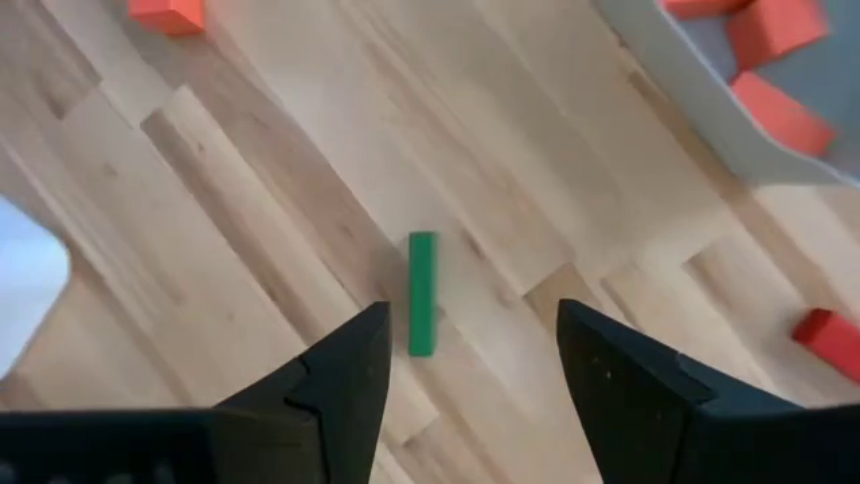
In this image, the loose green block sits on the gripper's left.
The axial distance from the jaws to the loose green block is 5.6 inches.
